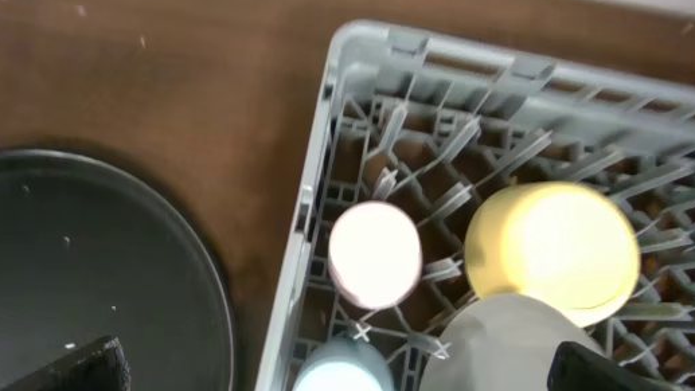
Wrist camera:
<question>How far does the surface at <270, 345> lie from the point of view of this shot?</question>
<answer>10.5 inches</answer>
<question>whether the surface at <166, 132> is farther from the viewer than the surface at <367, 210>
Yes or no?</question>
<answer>yes</answer>
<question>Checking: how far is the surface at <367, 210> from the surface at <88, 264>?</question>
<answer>9.9 inches</answer>
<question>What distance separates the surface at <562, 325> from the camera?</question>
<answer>9.5 inches</answer>
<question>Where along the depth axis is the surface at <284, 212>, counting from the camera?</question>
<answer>15.3 inches</answer>
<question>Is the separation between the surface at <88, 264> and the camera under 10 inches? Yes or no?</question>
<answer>no</answer>
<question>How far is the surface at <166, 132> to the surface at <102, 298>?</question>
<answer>6.2 inches</answer>
